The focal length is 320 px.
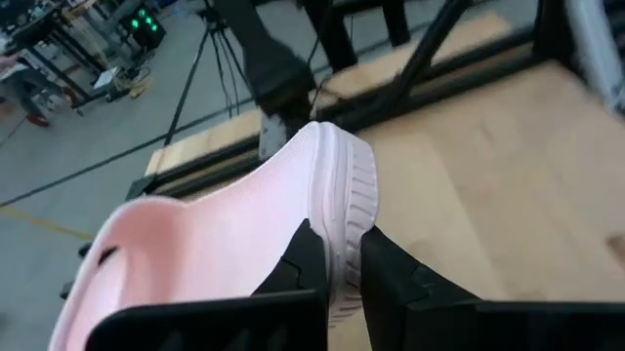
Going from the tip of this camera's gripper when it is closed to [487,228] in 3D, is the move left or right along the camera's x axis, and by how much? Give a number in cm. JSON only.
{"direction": "right", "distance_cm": 17.2}

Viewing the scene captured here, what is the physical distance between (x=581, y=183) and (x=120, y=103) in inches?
161.71

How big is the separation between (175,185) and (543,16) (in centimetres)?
62.1

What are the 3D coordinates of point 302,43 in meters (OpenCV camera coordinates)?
(-0.107, -1.151, 2.676)

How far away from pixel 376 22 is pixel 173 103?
1.964 meters

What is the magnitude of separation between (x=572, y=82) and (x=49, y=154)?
4.374 metres

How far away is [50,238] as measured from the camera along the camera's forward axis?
2316mm

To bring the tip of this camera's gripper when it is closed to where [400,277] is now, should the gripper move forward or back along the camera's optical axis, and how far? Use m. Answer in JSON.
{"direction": "back", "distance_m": 0.043}

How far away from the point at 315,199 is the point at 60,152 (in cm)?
420.4

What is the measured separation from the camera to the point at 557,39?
0.406 m

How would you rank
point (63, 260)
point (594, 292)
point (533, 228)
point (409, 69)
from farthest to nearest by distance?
1. point (63, 260)
2. point (409, 69)
3. point (533, 228)
4. point (594, 292)

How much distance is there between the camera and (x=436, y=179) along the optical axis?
392 millimetres

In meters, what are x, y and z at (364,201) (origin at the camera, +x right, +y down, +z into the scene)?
(0.016, 0.007, 0.099)

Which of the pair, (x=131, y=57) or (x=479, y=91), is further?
(x=131, y=57)

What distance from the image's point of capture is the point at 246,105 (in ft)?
7.954

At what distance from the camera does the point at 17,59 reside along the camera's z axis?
11.306 feet

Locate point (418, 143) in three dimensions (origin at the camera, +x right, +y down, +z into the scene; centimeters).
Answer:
(14.4, -4.9, 43.9)

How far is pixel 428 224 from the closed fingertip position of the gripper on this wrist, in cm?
28.0

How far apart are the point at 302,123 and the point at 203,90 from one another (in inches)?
106.43

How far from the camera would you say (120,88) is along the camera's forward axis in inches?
140.29

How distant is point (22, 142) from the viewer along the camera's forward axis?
156.36 inches

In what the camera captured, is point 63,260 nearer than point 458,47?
No

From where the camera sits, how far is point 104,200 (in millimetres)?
2367

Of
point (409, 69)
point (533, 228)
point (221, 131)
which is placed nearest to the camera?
point (533, 228)

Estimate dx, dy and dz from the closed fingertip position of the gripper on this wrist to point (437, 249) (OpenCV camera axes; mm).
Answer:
(122, 57, 229)

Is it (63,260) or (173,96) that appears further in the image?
(173,96)

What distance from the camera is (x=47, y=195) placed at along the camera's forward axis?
2777 millimetres
